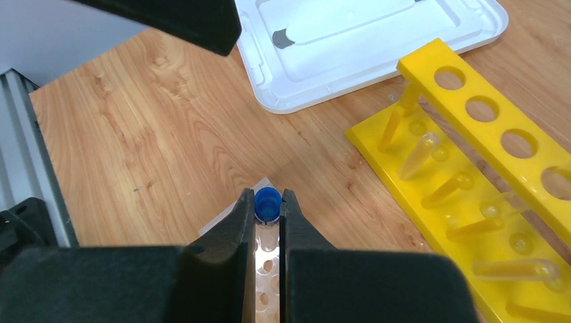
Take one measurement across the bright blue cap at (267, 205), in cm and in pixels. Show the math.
Real size: about 1.1 cm
Opposite edges: (254, 205), (280, 205)
Apparent size = 280 - 254 = 26 px
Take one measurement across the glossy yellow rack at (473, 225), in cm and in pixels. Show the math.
Real size: about 11.4 cm
Opposite edges: (425, 237), (552, 139)
Apparent size = sqrt((552 - 425)^2 + (237 - 139)^2) = 160 px
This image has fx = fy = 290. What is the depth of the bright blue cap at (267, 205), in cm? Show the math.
Distance from the camera = focal length * real size / apparent size = 290 * 1.1 / 26 = 12.3 cm
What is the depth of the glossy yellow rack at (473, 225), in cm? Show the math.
Distance from the camera = focal length * real size / apparent size = 290 * 11.4 / 160 = 20.7 cm
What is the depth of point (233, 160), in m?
0.307
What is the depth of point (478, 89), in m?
0.205
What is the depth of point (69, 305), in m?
0.030
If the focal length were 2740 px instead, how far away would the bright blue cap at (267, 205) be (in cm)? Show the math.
Distance from the camera = focal length * real size / apparent size = 2740 * 1.1 / 26 = 115.9 cm
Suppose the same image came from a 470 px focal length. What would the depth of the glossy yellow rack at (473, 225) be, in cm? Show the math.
Distance from the camera = focal length * real size / apparent size = 470 * 11.4 / 160 = 33.5 cm
